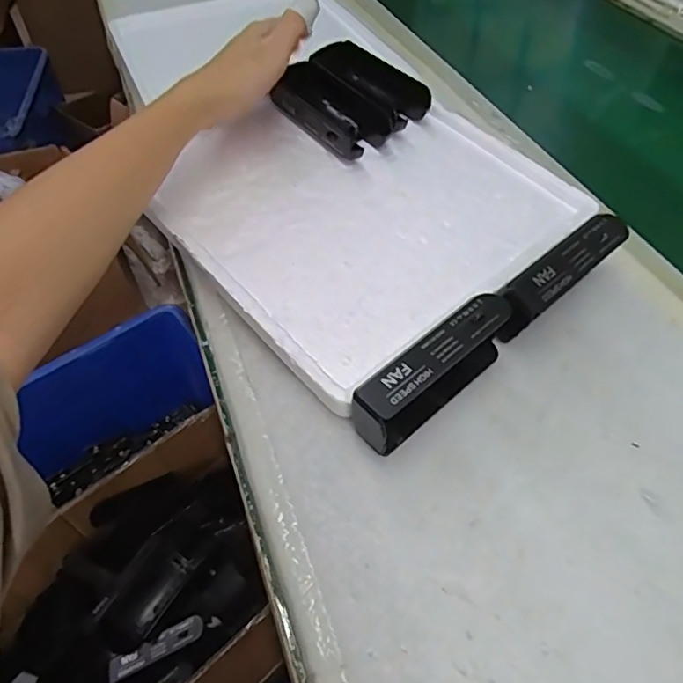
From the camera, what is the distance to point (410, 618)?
0.246 m

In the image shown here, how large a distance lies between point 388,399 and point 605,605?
0.449 ft

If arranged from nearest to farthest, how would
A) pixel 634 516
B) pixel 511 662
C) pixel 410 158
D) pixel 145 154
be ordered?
1. pixel 511 662
2. pixel 634 516
3. pixel 145 154
4. pixel 410 158

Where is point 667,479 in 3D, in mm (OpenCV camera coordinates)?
(175, 74, 285)

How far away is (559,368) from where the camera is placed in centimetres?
33.0

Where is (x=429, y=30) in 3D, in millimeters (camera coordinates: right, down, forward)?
(187, -666, 1136)

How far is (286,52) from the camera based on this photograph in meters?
0.372

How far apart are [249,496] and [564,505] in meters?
0.167

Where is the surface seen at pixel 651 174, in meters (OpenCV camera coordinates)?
(0.277, -0.149, 0.473)

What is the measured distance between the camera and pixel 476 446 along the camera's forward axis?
29.7 cm

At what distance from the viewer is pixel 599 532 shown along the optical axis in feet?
0.877

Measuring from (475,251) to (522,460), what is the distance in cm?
14.6

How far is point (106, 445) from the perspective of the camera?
0.964m

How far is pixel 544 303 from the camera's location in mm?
308

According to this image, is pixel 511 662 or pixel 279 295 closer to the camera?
pixel 511 662

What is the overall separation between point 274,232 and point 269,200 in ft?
0.111

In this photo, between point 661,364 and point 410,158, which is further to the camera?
point 410,158

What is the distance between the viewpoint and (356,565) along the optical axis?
261 mm

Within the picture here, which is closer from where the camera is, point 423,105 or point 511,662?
point 511,662

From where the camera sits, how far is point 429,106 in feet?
1.416

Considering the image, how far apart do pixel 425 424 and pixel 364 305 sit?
86 millimetres

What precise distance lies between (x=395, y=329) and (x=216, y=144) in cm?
21.8

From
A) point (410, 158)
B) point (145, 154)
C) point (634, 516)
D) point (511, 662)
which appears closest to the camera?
point (511, 662)
